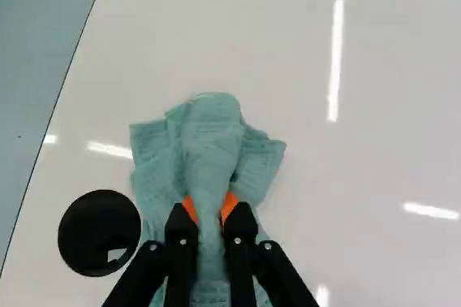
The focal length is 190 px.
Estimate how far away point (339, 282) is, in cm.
19.5
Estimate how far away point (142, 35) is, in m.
0.264
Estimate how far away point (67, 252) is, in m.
0.202
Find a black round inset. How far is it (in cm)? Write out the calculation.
Pixel: (88, 230)
Opposite edges: (99, 190), (99, 276)
Size in the image = 276 - 190 = 86 px
Actual size: about 8.9 cm
Distance = focal length * actual size / size in the image = 190 * 8.9 / 86 = 19.7 cm
